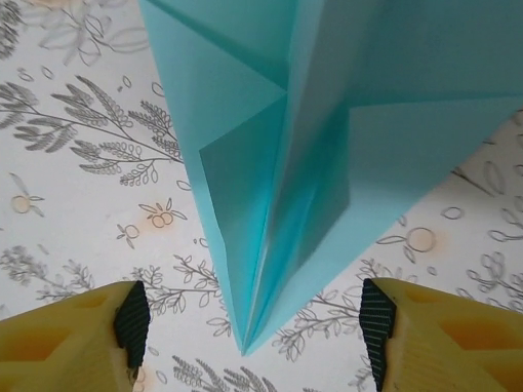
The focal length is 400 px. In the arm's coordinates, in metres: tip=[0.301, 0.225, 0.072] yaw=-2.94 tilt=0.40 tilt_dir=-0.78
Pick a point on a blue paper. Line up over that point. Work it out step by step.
Blue paper: pixel (330, 91)
Spot straight below the gripper: (287, 226)
Offset right in the image ≈ 0.016 m
Offset up in the image ≈ 0.048 m
Image right, in the arm's axes = (cos(yaw), sin(yaw)) = (cos(-2.94), sin(-2.94)) = (-0.980, -0.200)
Image up, in the arm's axes = (-sin(yaw), cos(yaw)) = (0.200, -0.980)
Move = offset right × image right + offset up × image up = 0.016 × (-0.980, -0.200) + 0.048 × (0.200, -0.980) = (-0.006, -0.050) m
New position = tip + move = (0.301, 0.225) + (-0.006, -0.050) = (0.295, 0.175) m
Length of the move = √((-0.006)² + (-0.050)²) = 0.050 m
Lined up already (within 0.02 m)? 0.050 ≥ 0.02, so no
